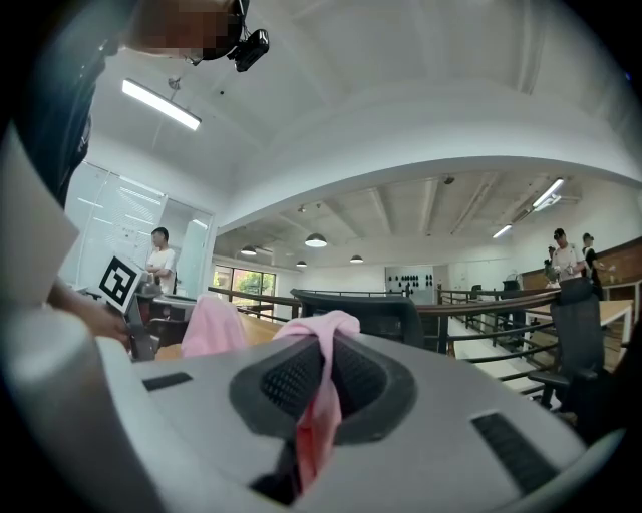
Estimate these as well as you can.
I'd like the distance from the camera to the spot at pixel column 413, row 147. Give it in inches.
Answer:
46.2 in
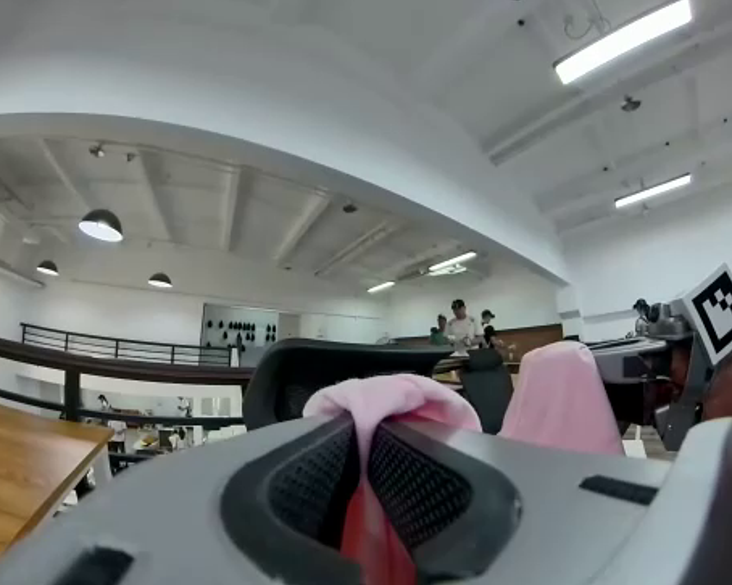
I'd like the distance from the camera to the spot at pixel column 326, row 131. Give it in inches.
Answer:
59.5 in
